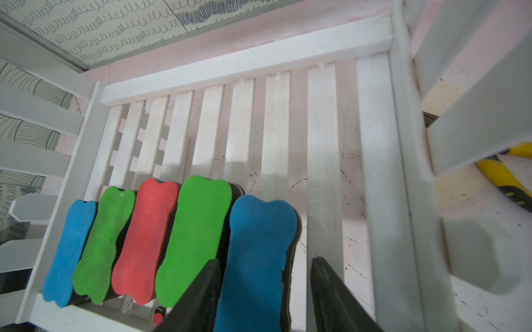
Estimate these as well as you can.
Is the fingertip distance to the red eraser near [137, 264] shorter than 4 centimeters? no
